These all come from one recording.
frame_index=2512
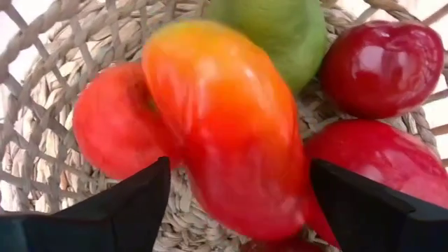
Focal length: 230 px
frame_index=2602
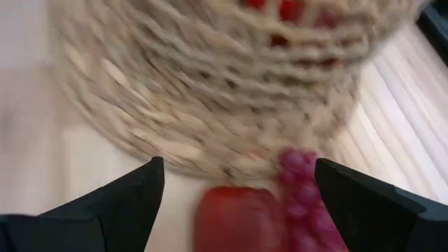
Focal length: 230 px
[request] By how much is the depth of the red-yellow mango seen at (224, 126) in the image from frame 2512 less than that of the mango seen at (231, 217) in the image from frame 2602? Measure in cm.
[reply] 5.4 cm
